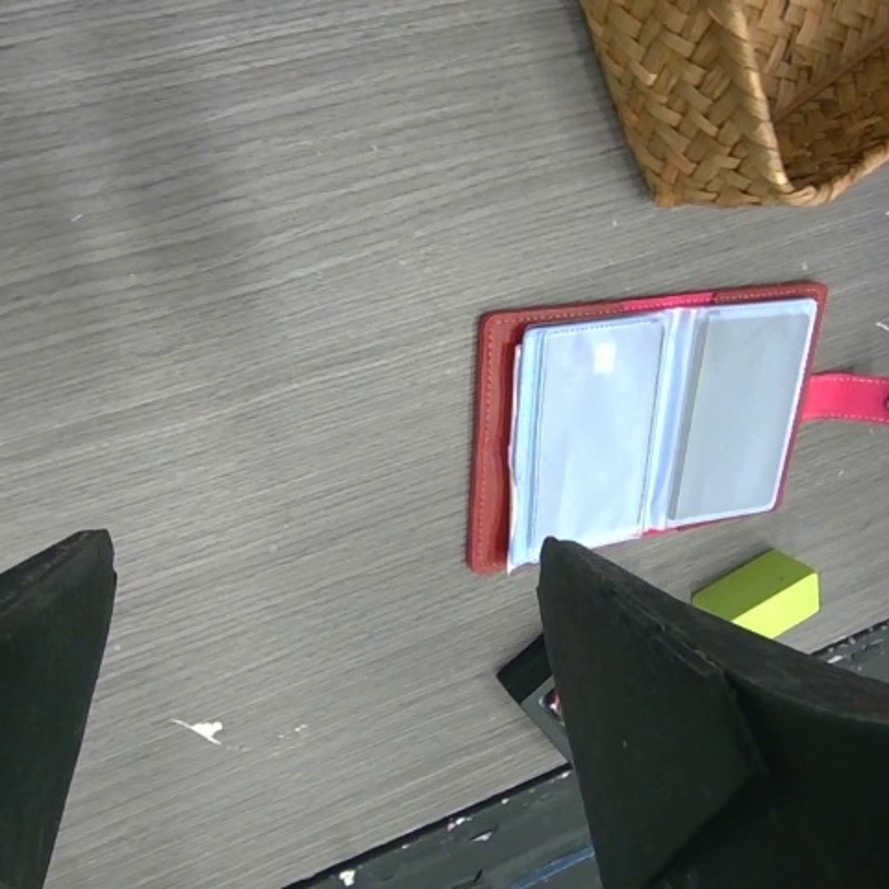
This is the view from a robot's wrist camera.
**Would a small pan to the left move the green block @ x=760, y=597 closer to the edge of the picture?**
yes

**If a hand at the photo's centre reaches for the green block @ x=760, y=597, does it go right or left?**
right

